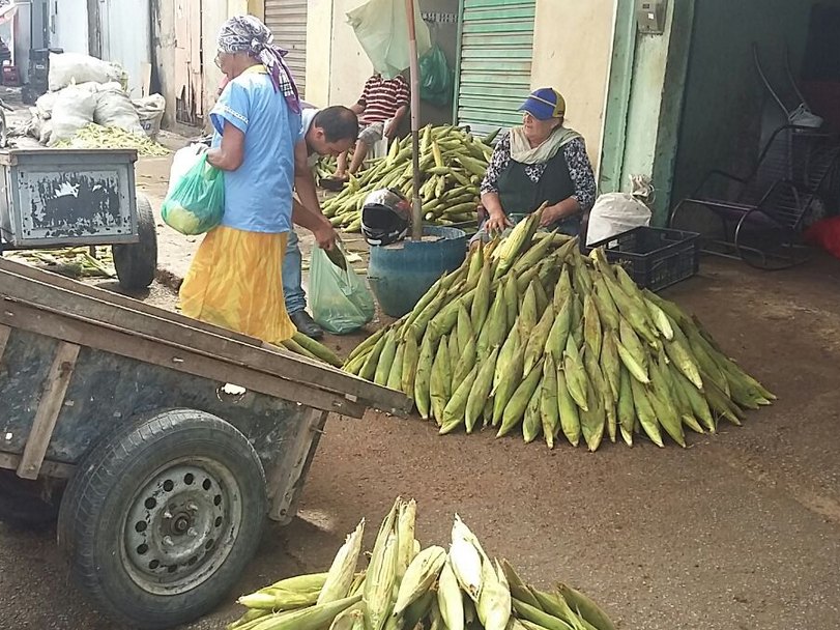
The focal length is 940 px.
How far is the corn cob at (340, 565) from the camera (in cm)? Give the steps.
Endpoints: (362, 519), (333, 601)
Real size: about 20.2 cm
Size in pixels = sqrt((362 - 333)^2 + (601 - 519)^2) = 87 px
Distance from the camera = focal length * real size / size in pixels = 940 * 20.2 / 87 = 218.3 cm
